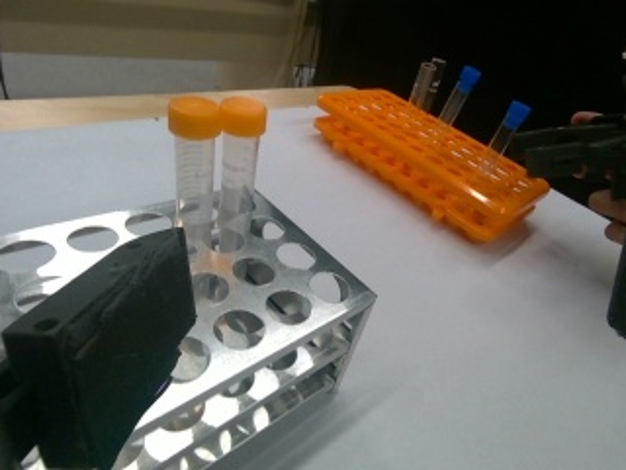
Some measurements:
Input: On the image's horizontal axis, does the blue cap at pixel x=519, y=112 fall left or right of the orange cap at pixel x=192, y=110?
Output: right
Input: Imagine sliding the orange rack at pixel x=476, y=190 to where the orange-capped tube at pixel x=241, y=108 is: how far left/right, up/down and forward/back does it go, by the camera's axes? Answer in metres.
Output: 0.158 m to the left, 0.016 m up and 0.192 m back
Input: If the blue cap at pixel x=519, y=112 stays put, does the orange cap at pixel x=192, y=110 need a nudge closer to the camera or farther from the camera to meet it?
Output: farther
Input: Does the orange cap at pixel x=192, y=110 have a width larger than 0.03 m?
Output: no
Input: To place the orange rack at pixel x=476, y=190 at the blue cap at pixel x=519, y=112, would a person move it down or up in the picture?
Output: up
